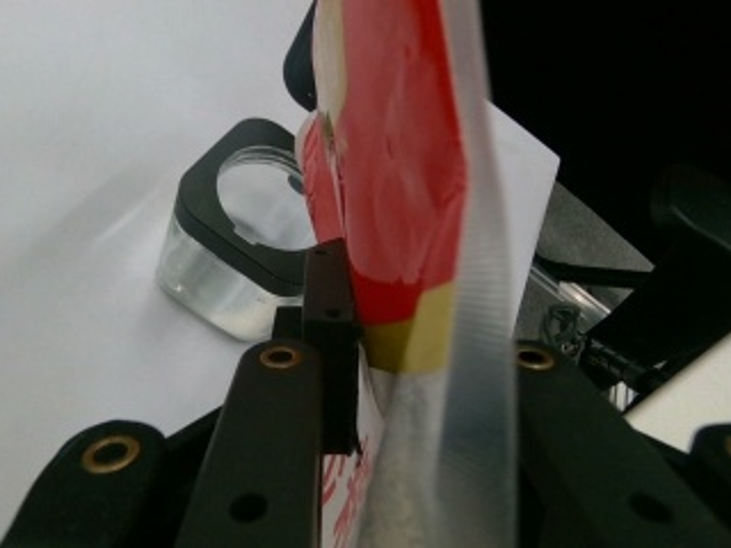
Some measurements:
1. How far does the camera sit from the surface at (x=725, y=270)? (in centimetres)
37.7 centimetres
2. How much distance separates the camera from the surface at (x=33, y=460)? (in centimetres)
20.1 centimetres
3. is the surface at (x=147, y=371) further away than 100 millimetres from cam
Yes
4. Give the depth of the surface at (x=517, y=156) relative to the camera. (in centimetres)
45.9 centimetres
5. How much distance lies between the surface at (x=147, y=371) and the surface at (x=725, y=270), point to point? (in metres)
0.395 metres
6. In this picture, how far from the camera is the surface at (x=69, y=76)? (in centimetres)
28.7 centimetres
